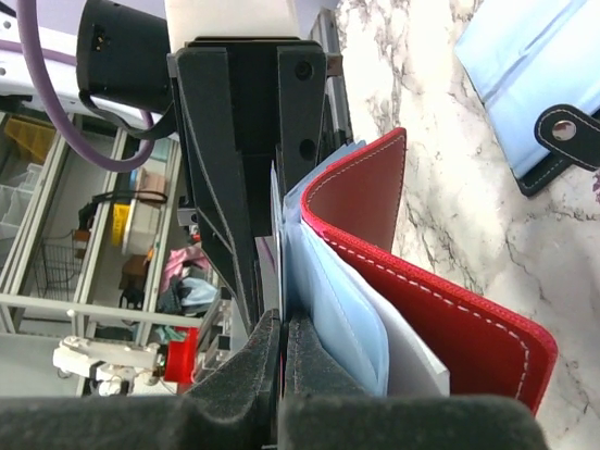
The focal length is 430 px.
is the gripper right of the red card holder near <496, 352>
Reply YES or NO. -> NO.
